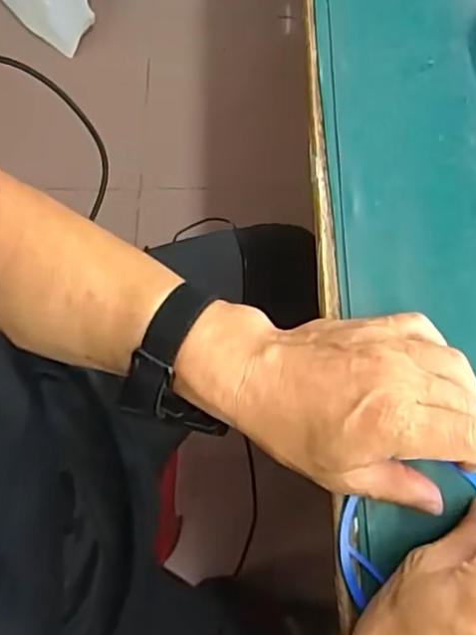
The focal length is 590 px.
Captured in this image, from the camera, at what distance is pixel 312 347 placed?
34.2 cm

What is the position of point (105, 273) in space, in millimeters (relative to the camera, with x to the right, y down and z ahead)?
(-74, -28, 347)

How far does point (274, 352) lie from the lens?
340mm

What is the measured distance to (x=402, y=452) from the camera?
1.013 ft

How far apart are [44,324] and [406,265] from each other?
223 mm

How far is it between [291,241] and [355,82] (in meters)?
0.289

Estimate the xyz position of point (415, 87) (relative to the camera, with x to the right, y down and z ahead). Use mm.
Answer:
(129, -166, 395)

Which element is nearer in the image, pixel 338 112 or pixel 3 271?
pixel 3 271

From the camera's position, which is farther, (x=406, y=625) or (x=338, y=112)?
(x=338, y=112)

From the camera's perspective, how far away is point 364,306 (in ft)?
1.232

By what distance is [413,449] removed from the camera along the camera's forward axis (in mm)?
307

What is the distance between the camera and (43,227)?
34.8 cm

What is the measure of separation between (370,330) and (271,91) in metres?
1.160

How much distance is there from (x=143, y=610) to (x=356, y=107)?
531mm

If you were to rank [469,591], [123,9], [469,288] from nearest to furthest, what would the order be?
[469,591]
[469,288]
[123,9]

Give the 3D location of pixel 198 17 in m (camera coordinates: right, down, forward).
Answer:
(-0.096, -0.709, 1.296)

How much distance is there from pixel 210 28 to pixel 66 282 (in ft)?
3.846

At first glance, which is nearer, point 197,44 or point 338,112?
point 338,112

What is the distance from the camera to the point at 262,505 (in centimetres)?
110.4

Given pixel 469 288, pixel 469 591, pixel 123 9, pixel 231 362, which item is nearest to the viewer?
pixel 469 591

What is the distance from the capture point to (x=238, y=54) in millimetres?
1335

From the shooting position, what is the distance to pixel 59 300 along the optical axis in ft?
1.147
